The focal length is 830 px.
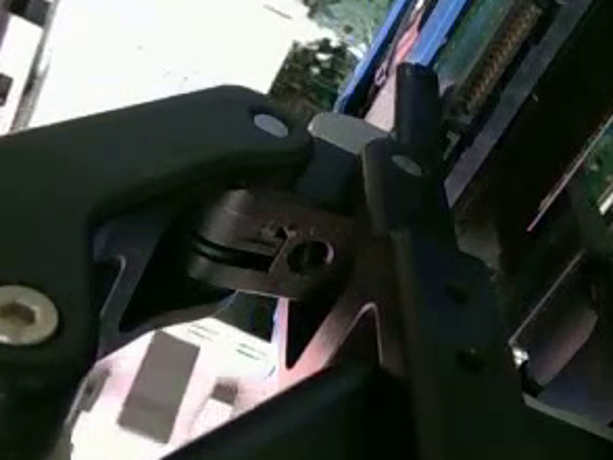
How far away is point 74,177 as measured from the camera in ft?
0.290

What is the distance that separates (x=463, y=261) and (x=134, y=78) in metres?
0.244

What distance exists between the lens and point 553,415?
0.290 feet

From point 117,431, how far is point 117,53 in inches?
8.54

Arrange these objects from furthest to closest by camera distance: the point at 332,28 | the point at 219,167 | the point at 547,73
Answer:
1. the point at 332,28
2. the point at 547,73
3. the point at 219,167

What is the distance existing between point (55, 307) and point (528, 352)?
0.081m

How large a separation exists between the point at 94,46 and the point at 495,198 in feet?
0.703

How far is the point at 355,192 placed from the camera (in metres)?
0.116

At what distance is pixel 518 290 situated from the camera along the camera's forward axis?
13.7 cm

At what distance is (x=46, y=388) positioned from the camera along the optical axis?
6.8cm

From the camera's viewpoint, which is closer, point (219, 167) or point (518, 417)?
point (518, 417)

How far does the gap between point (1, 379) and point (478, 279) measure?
0.168 ft

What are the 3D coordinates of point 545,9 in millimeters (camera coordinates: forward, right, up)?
(126, 38, 35)

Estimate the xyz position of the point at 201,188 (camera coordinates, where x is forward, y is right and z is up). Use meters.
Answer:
(0.099, -0.012, 0.005)

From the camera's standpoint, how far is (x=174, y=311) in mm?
108

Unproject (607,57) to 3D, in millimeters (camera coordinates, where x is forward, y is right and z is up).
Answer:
(125, 48, 27)

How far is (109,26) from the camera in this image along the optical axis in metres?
0.308

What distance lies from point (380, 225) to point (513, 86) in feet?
0.152

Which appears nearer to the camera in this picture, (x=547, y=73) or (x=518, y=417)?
(x=518, y=417)

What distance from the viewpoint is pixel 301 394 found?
0.081m

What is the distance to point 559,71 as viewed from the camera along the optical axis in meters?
0.128

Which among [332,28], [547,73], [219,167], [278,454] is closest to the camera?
[278,454]

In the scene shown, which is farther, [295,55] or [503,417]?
[295,55]
